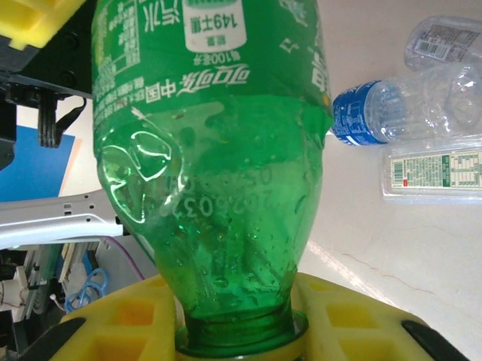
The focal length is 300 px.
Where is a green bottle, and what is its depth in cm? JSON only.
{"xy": [218, 189], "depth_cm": 6.2}
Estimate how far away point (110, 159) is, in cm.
6.8
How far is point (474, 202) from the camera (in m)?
0.274
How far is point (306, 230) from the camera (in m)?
0.074
